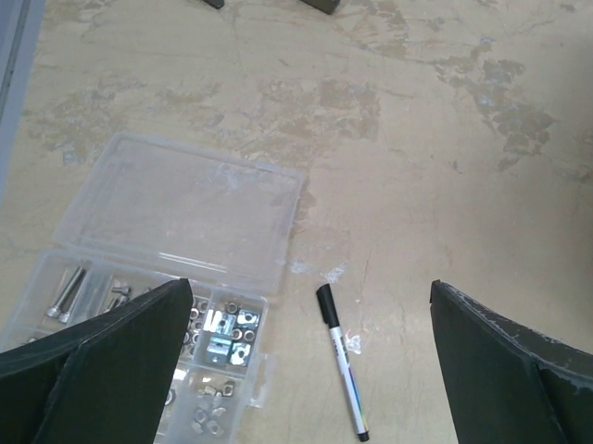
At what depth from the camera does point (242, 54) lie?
488 mm

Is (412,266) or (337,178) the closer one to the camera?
(412,266)

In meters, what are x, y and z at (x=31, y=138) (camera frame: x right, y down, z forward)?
(-0.275, -0.087, 0.437)

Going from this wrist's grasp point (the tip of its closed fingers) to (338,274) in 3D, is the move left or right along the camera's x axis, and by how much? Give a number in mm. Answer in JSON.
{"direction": "right", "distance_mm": 38}

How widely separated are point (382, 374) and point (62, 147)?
39.7 centimetres

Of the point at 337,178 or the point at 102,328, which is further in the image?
the point at 337,178

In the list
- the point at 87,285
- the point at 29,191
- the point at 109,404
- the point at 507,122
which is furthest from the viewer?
the point at 507,122

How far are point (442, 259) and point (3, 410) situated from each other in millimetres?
394

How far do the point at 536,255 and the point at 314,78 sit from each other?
0.326m

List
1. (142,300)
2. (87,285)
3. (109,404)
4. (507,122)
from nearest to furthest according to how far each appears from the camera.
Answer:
(109,404) → (142,300) → (87,285) → (507,122)

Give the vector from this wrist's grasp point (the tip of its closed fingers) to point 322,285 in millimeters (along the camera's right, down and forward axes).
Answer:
(22, 37, 242)

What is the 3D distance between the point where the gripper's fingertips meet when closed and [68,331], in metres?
0.077

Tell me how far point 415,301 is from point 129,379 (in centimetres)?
32.9

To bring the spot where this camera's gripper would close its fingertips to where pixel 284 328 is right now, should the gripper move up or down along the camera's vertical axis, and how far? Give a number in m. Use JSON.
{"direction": "down", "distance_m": 0.075}

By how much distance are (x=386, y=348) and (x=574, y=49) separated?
0.493m

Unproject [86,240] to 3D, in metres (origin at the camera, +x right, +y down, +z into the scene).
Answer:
(-0.201, 0.018, 0.399)

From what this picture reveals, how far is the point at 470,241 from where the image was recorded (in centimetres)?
41.3

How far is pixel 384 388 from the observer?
36.0 cm

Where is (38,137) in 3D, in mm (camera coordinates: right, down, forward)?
(-269, -89, 438)

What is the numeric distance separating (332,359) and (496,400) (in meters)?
0.295

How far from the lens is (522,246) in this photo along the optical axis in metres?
0.414

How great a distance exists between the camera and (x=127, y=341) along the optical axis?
103 millimetres

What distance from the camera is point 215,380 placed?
35.0 centimetres

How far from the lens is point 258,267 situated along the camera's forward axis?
39.5cm

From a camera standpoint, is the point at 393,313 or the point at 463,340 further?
the point at 393,313

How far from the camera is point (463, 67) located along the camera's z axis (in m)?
0.499

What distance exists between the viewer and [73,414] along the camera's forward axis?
0.083m
